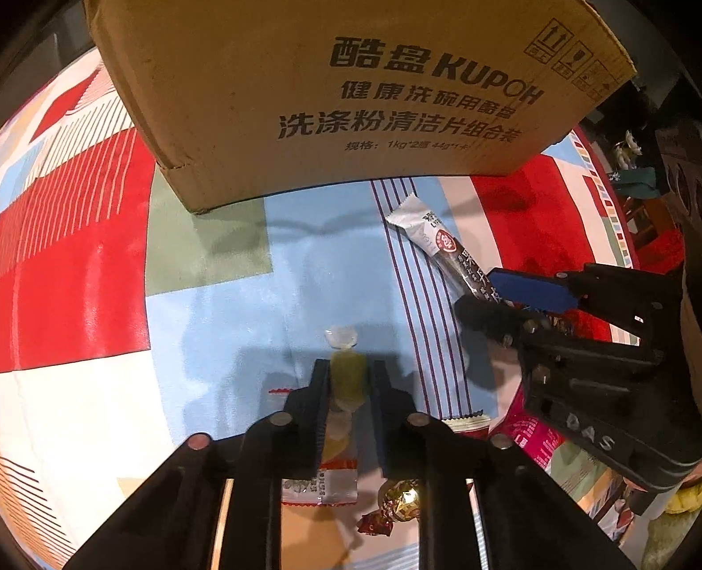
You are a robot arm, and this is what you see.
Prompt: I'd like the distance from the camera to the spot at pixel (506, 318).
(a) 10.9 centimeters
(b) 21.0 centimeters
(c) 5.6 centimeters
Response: a

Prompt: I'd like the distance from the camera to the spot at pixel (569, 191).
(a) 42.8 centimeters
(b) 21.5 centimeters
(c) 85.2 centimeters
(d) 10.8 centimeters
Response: b

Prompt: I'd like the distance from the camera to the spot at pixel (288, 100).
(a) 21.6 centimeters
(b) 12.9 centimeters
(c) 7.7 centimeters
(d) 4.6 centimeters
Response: c

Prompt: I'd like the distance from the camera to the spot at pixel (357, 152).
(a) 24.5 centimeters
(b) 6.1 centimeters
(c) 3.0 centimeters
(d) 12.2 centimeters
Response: d

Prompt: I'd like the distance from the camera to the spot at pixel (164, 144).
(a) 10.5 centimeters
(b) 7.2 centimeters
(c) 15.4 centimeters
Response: b

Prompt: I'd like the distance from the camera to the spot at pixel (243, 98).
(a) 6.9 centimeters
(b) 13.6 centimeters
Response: a

